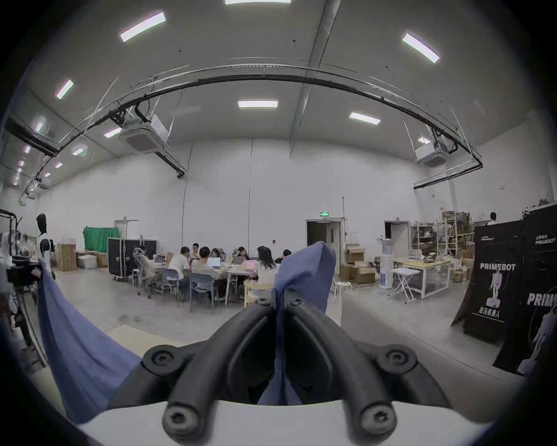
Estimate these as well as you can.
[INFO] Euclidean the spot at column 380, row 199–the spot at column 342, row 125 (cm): 364.4
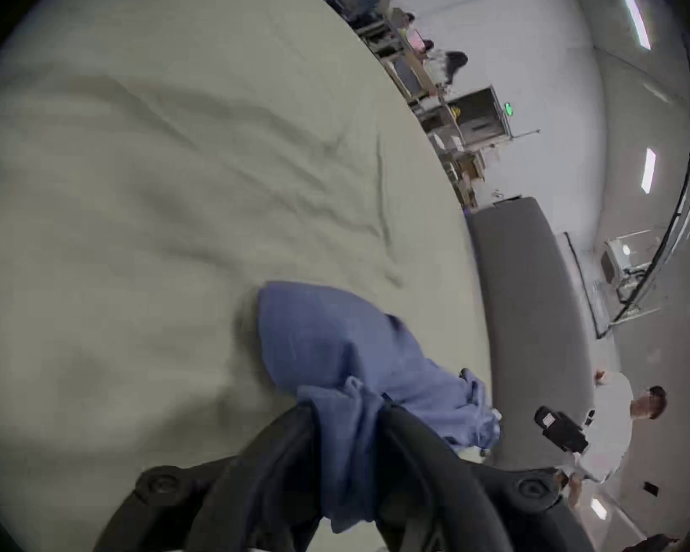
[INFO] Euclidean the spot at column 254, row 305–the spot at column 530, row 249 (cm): 140.9
